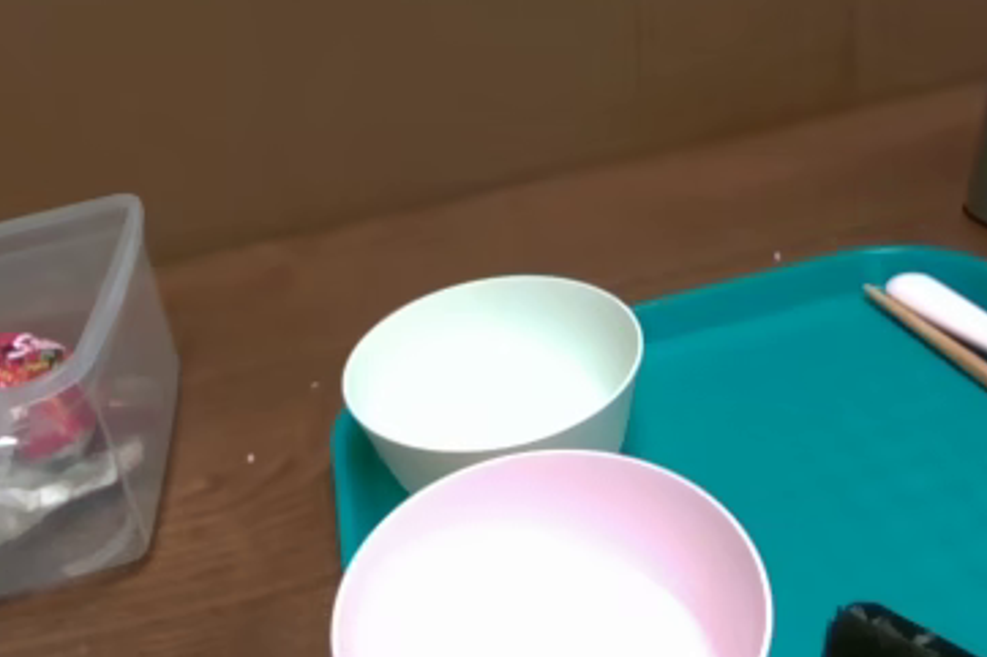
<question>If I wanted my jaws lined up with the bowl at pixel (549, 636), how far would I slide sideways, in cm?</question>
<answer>4.6 right</answer>
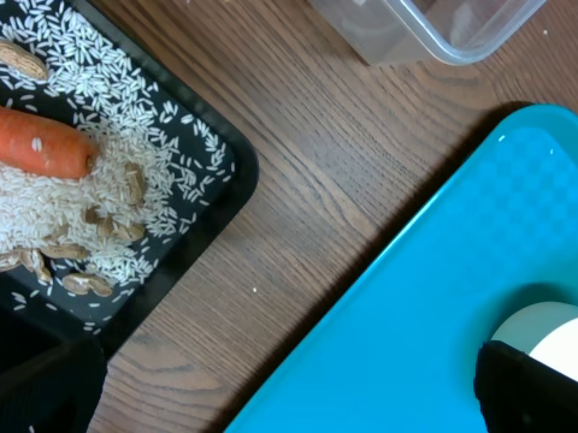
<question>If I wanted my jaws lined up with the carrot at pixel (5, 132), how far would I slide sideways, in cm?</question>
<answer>14.4 left</answer>
